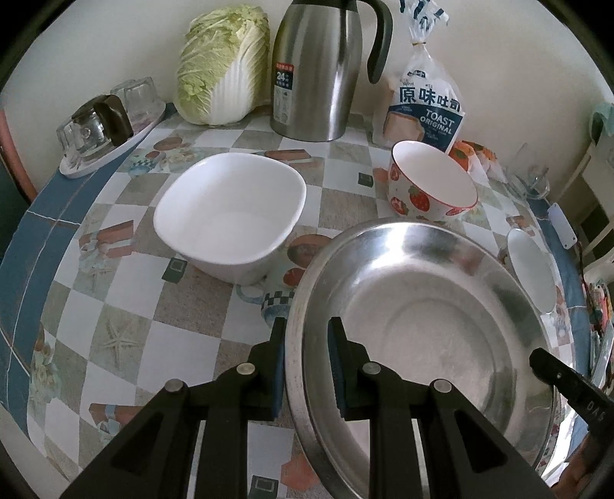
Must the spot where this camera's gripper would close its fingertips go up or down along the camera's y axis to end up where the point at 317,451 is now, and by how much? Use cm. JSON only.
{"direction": "down", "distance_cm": 3.5}

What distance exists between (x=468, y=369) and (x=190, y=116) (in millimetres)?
467

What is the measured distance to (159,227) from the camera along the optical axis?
143 millimetres

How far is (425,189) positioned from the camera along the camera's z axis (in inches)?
10.49

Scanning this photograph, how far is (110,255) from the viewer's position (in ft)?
0.63

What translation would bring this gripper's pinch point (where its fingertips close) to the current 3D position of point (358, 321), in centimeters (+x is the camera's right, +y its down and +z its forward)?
(3.6, 0.4, 2.3)

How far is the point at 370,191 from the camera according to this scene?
0.27 meters

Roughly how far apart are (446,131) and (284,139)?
0.25 meters

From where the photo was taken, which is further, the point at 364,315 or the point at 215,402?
the point at 364,315

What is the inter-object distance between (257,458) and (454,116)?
0.45m

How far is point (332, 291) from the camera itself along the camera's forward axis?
147 mm

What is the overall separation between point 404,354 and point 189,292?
17.9 cm

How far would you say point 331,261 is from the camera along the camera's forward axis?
13.6 centimetres

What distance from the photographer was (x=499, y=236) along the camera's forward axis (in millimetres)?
271

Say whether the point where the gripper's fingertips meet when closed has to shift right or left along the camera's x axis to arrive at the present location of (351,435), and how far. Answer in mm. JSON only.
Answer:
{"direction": "right", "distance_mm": 26}

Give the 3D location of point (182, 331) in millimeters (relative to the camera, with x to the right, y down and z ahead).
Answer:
(-101, 56, 169)

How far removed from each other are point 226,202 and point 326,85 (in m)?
0.21

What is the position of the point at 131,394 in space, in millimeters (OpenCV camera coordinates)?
(-145, 109, 132)

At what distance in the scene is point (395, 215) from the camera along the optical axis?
0.845 ft

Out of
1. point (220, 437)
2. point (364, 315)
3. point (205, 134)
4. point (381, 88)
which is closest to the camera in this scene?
point (220, 437)

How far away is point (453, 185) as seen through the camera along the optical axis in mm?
242

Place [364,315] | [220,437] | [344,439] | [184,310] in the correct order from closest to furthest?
[220,437] < [344,439] < [364,315] < [184,310]

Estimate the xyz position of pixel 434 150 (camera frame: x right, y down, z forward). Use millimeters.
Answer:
(165, -145, 243)

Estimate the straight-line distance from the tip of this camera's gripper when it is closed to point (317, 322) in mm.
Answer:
7

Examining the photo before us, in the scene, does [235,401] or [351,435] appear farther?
[351,435]

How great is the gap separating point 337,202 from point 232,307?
15.8cm

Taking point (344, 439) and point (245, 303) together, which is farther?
point (245, 303)
